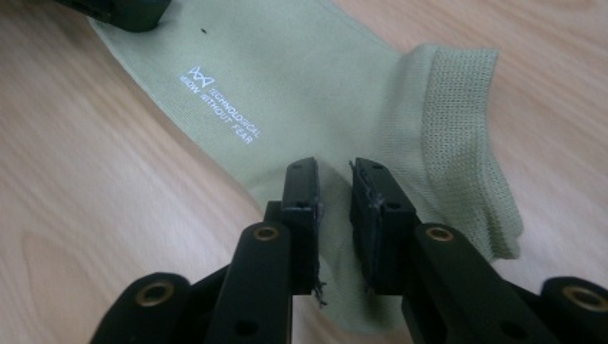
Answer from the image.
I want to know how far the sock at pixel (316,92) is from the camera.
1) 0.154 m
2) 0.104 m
2) 0.104 m

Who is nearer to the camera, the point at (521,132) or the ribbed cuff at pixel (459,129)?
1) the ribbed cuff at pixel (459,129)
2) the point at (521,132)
1) the ribbed cuff at pixel (459,129)

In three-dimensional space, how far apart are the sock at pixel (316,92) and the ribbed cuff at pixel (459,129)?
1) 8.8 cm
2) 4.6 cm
2) 4.6 cm

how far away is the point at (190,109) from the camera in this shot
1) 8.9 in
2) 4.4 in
2) 4.4 in

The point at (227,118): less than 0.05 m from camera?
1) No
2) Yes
1) No

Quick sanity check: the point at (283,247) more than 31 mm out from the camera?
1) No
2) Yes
2) Yes

